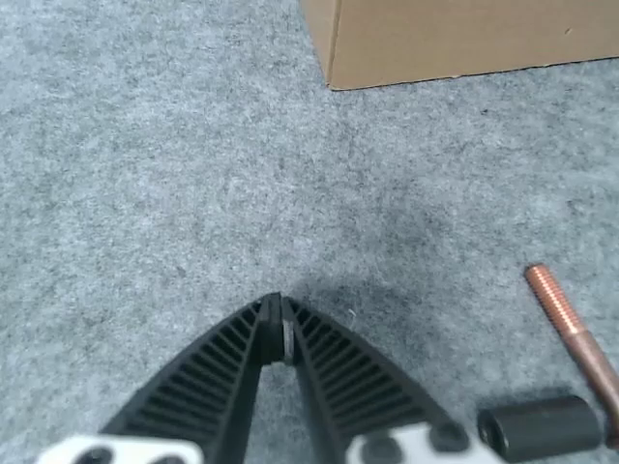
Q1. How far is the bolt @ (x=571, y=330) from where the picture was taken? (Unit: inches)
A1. Approximately 5.6in.

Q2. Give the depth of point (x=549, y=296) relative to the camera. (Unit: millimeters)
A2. Maybe 145mm.

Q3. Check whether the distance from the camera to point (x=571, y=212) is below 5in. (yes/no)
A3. no

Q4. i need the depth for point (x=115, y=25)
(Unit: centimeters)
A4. Depth: 15.2cm.

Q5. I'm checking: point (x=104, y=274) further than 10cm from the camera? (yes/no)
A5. yes

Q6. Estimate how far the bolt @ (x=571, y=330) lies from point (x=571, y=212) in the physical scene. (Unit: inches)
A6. Approximately 1.8in.

